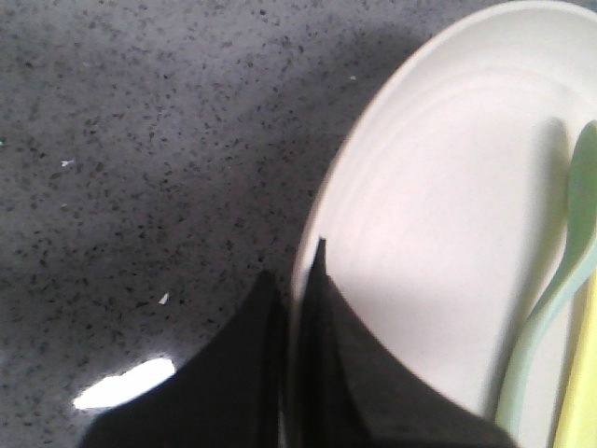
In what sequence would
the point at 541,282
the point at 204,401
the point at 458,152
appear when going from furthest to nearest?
the point at 541,282 > the point at 458,152 > the point at 204,401

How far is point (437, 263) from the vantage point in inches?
7.12

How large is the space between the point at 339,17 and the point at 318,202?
142 millimetres

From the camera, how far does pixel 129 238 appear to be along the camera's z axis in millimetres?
181

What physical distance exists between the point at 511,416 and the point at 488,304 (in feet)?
0.156

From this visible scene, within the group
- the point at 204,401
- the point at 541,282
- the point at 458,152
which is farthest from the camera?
the point at 541,282

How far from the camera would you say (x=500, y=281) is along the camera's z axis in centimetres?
19.4

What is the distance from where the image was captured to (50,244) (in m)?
0.170

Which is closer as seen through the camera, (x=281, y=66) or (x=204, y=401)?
(x=204, y=401)

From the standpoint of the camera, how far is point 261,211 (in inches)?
8.03

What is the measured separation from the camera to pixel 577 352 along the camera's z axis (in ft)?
0.676

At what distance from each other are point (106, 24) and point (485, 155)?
0.531 ft

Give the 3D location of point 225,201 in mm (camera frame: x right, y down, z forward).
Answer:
(-32, -1, 198)

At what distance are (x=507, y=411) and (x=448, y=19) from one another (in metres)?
0.204

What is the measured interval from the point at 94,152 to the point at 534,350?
0.201 meters

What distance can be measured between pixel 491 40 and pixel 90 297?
0.568 ft

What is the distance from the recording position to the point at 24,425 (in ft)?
0.527

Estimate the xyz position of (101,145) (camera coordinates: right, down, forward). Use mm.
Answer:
(-78, -23, 180)

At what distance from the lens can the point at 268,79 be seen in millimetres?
212

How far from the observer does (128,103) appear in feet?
0.610

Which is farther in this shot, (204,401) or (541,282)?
(541,282)

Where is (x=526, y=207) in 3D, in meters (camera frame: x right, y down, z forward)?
(0.098, 0.002, 0.199)

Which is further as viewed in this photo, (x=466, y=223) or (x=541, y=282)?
(x=541, y=282)
